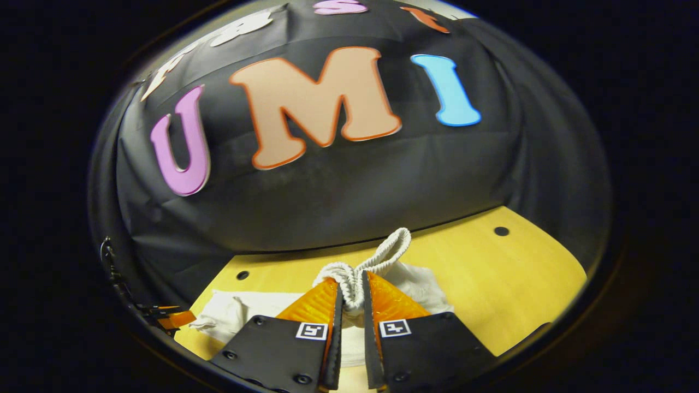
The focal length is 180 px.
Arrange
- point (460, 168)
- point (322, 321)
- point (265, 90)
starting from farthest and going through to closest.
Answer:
point (460, 168) → point (265, 90) → point (322, 321)

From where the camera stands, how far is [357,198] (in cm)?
50.3

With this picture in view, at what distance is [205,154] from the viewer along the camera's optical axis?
14.88 inches

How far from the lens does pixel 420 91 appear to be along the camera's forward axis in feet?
1.216

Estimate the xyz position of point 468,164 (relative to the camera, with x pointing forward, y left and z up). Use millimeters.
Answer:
(457, -382, 133)

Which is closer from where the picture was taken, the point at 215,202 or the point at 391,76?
the point at 391,76

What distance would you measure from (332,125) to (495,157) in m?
0.560

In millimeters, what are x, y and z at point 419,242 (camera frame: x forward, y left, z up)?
(451, -193, -133)

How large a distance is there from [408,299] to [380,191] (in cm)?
42.4

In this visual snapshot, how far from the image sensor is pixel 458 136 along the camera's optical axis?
1.383ft

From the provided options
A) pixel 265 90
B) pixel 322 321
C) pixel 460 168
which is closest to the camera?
pixel 322 321

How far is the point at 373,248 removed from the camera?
1.555 feet

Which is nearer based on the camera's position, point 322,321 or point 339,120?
point 322,321

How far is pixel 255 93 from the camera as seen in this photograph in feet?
1.083

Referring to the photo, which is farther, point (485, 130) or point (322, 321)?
point (485, 130)

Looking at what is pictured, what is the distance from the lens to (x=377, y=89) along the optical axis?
360 millimetres

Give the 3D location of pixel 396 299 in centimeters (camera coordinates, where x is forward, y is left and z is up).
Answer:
(8.8, -2.8, -6.8)

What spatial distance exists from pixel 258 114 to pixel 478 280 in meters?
0.690

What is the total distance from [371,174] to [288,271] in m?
0.391

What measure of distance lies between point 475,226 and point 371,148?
16.42 inches

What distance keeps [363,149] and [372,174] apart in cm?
8.5

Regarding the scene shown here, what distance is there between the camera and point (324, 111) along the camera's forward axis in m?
0.376

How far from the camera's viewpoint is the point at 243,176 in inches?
17.60
